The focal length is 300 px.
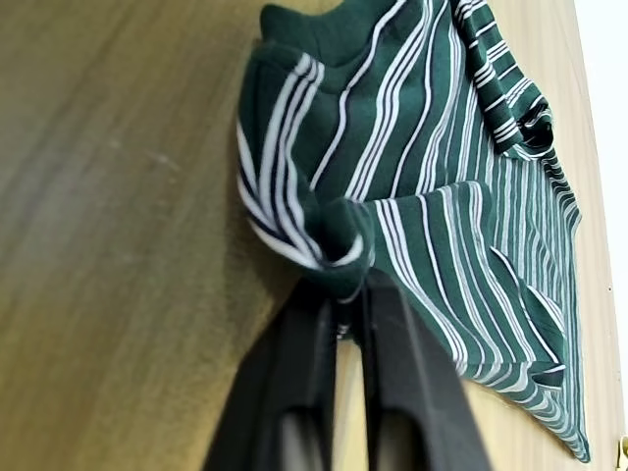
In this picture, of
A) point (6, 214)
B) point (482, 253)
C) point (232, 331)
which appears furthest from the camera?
point (482, 253)

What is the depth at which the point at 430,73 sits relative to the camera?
6.50 inches

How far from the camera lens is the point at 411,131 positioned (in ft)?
0.490

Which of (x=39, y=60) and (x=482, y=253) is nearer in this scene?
(x=39, y=60)

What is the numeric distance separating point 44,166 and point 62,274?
27mm

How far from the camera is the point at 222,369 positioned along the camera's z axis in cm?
9.5

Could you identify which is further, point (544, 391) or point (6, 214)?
point (544, 391)

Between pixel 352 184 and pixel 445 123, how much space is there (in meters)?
0.095

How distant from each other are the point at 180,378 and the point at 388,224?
99 mm

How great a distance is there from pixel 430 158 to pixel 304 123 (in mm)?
82

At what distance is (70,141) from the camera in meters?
0.077

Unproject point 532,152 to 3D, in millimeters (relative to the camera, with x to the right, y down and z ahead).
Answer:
(208, -95, 285)

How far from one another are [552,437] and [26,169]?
15.01 inches

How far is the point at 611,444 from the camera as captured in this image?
44.9 cm

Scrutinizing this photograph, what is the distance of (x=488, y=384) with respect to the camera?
184mm

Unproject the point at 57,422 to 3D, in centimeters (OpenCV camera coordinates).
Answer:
(-6.3, 4.2, 7.2)

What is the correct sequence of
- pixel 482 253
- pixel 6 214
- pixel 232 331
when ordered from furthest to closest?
pixel 482 253 → pixel 232 331 → pixel 6 214

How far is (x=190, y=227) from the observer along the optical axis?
3.58 inches

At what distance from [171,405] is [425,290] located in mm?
116

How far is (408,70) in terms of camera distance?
0.151 metres

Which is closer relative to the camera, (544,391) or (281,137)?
(281,137)

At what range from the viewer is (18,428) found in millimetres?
67

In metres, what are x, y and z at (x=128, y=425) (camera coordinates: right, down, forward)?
(-0.051, 0.048, 0.081)
